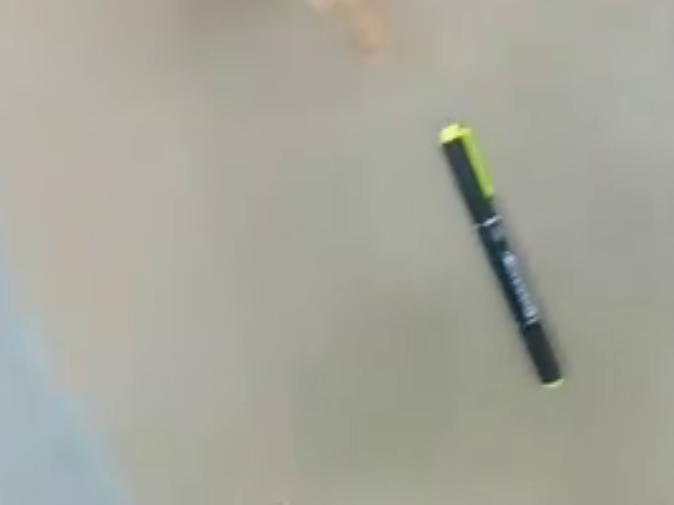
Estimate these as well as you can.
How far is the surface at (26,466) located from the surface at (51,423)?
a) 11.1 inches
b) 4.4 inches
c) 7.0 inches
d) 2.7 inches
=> b
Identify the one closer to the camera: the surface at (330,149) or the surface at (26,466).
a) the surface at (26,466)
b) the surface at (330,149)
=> b
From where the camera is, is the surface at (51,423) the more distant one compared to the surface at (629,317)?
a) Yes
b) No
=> a
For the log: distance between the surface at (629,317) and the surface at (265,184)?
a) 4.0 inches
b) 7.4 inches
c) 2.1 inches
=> b
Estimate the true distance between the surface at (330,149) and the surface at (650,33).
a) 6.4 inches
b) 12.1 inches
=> a
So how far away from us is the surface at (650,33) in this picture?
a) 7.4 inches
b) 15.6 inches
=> b
